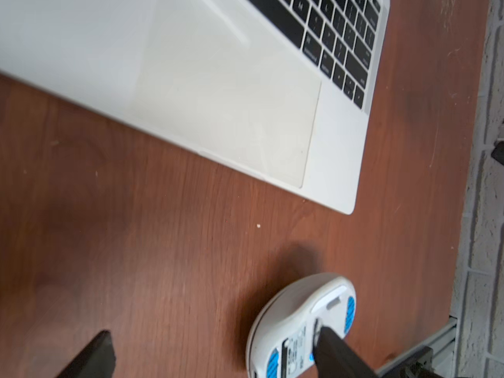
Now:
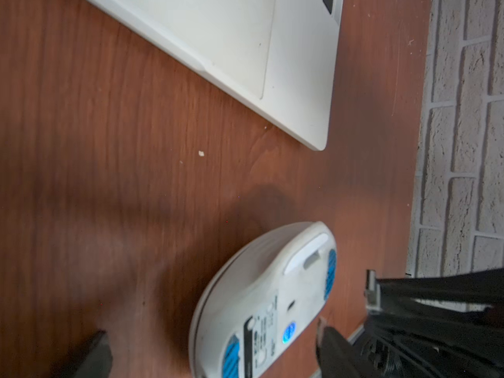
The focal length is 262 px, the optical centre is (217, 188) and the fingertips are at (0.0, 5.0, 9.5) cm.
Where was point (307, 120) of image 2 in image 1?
[337, 194]
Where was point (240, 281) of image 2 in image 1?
[281, 313]
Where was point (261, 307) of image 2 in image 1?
[294, 333]
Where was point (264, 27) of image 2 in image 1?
[305, 139]
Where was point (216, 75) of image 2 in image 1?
[272, 181]
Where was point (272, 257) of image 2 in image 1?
[303, 299]
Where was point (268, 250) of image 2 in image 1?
[301, 294]
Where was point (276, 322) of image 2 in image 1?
[304, 345]
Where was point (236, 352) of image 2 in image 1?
[276, 360]
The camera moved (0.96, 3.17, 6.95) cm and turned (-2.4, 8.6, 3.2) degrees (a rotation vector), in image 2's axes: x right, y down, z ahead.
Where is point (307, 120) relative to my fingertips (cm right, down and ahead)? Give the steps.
Same point in image 1: (337, 194)
Lens distortion: small, but non-square pixels can throw off triangulation
Depth by eye ≈ 17.5 cm
Right of the camera ≈ 6.0 cm
Down from the camera ≈ -4.3 cm
Offset = (right, down, depth) − fingertips = (6.0, -4.3, 17.5) − (0.0, 5.0, 9.5) = (6.0, -9.3, 8.0) cm
Would closing now pinch that exact spot? no
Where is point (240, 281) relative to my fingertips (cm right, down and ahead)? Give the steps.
Same point in image 1: (281, 313)
Lens distortion: small, but non-square pixels can throw off triangulation
Depth by eye ≈ 11.7 cm
Right of the camera ≈ 1.0 cm
Down from the camera ≈ 3.9 cm
Offset = (right, down, depth) − fingertips = (1.0, 3.9, 11.7) − (0.0, 5.0, 9.5) = (1.0, -1.1, 2.2) cm
Would closing now pinch that exact spot? no
